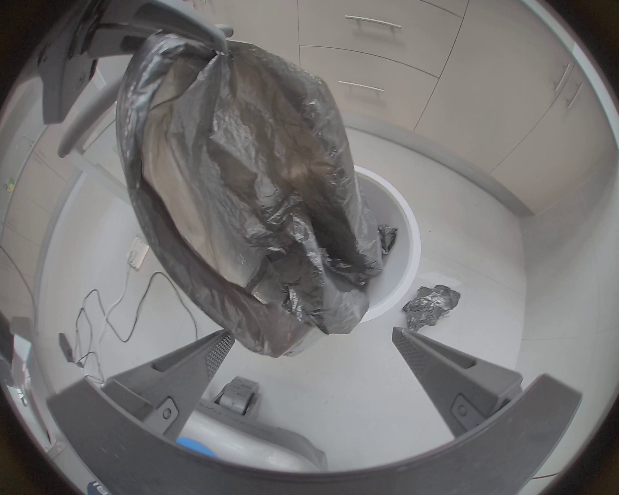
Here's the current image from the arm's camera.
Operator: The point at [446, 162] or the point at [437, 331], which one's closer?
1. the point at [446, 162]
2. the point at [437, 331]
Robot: 2
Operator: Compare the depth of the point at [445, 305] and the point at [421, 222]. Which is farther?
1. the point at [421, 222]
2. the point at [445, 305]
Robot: 1
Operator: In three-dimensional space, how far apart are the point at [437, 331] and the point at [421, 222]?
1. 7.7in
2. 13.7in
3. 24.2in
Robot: 2
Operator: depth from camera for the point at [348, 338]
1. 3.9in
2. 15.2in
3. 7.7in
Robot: 2
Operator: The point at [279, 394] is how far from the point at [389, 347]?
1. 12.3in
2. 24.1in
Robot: 1
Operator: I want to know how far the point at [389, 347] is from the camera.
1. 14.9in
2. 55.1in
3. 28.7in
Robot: 1
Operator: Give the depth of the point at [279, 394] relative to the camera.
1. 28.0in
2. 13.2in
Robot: 2
